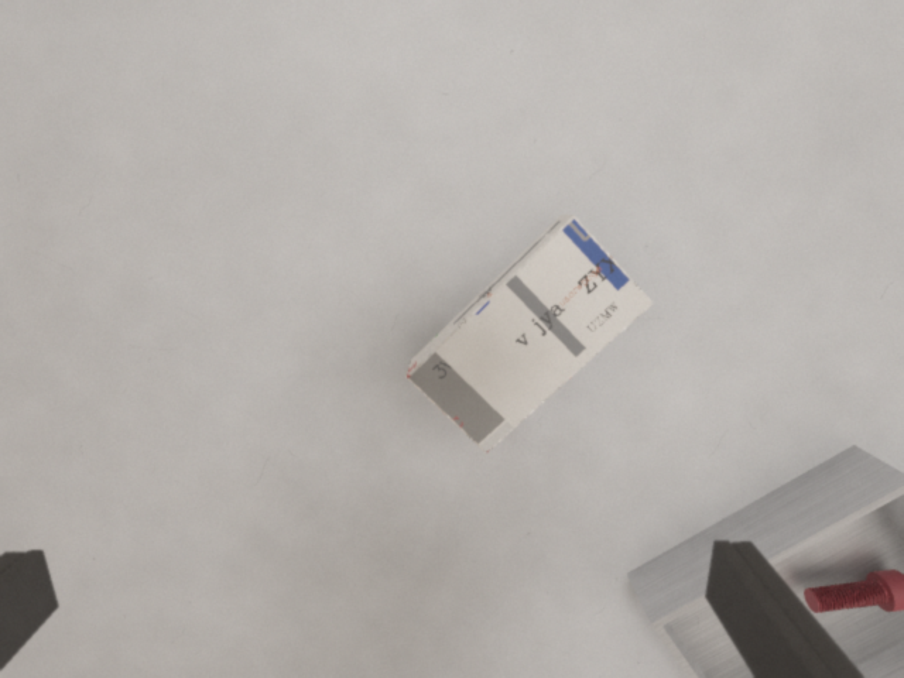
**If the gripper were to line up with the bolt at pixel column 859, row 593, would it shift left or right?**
right

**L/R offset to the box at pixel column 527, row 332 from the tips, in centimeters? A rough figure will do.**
4 cm right

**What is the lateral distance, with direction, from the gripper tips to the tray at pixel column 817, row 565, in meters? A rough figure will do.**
0.17 m right

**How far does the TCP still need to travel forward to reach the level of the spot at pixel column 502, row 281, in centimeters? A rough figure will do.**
approximately 12 cm

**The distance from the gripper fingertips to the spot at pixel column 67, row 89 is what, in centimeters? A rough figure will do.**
approximately 21 cm

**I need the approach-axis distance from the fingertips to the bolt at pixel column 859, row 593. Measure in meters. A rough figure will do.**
approximately 0.12 m

